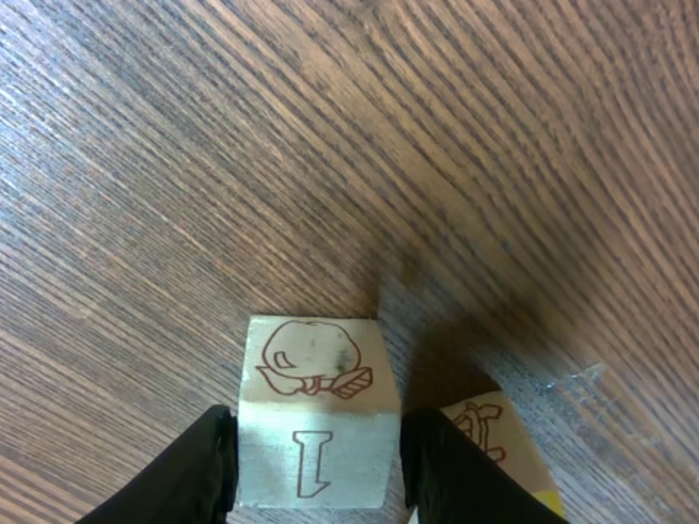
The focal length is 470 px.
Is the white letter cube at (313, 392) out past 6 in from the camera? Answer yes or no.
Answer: no
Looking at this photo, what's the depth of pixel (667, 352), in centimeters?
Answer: 12.6 cm
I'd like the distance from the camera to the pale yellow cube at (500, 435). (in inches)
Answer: 4.5 in
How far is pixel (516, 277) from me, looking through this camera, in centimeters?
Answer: 11.1 cm
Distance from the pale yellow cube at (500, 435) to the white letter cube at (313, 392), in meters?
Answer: 0.052 m
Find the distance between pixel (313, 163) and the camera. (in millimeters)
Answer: 96 mm
